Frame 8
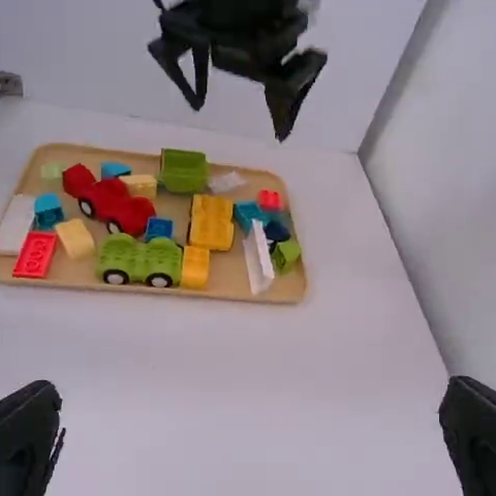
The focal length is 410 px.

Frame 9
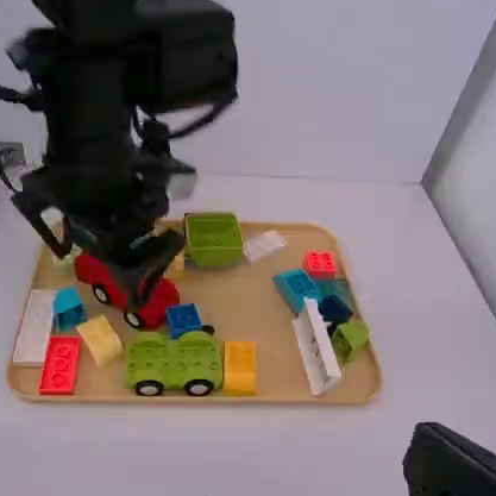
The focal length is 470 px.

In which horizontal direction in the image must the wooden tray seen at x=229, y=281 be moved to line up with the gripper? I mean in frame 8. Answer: right
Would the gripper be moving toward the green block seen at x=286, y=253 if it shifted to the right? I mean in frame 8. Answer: yes
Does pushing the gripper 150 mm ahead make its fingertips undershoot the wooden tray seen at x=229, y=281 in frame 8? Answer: yes
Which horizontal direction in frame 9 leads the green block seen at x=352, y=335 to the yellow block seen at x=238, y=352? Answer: left
